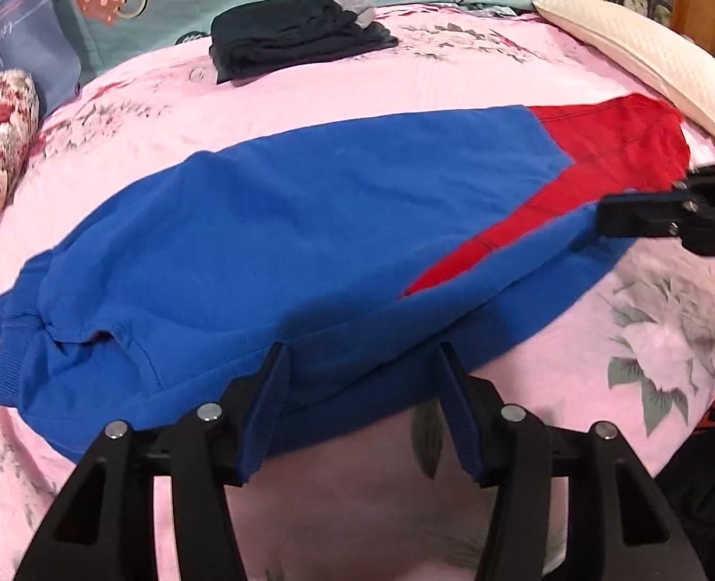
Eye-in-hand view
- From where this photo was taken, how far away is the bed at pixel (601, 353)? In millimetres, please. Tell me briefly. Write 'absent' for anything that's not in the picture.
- I'd estimate 121 mm.
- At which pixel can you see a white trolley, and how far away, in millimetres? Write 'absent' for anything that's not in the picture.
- absent
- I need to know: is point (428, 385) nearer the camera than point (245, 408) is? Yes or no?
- no
